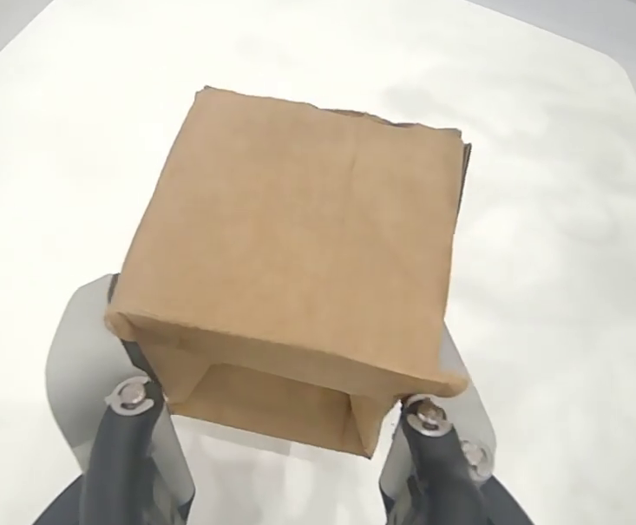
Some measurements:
Which is more close to camera, the surface at (267,333) or the surface at (211,38)? -> The surface at (267,333)
Does the surface at (369,284) fall at a range of less than 20cm from the camera? -> Yes
Quick one: depth of the surface at (493,164)? -> ~36.5cm
How far off is the surface at (52,118) from the surface at (493,164)? -> ~34.0cm
Tell me the distance between the surface at (369,284) and the surface at (116,486). -> ~6.8cm
Give me the depth of the surface at (96,469). -> ~6.9cm
Please report the distance between the lens and the surface at (116,486). -> ~6.6cm
Could you check if the surface at (52,118) is closer to the camera than 20cm? -> No
